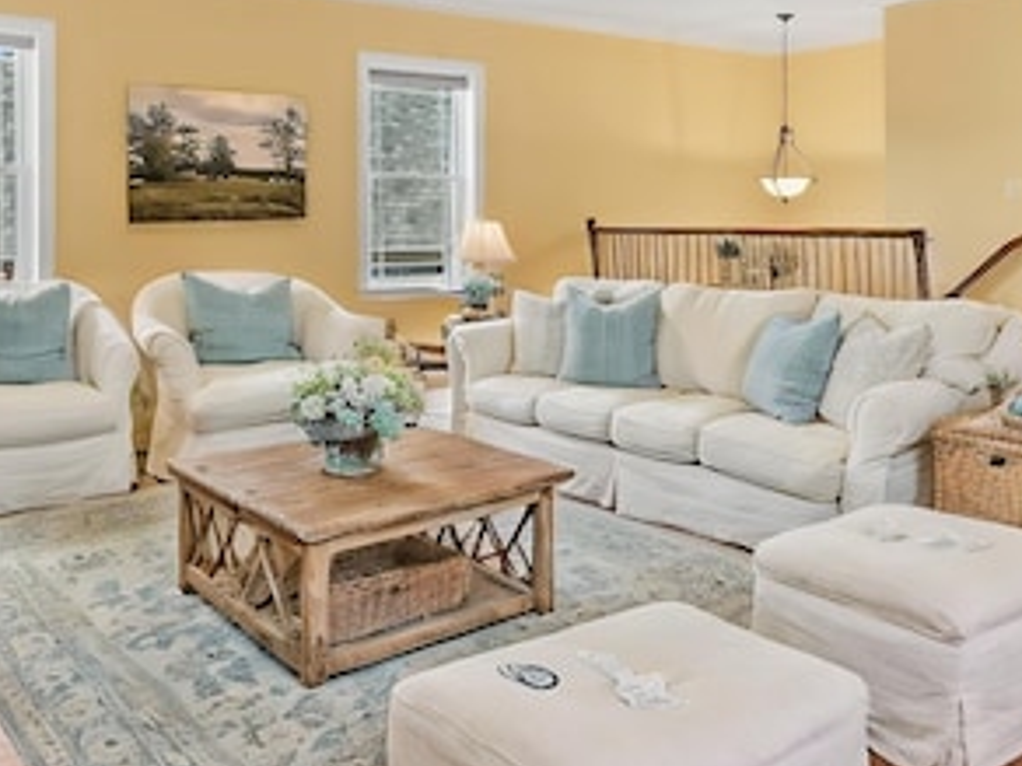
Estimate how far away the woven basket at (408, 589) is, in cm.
302.3
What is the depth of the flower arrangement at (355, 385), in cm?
316.8
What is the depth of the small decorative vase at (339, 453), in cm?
322.3
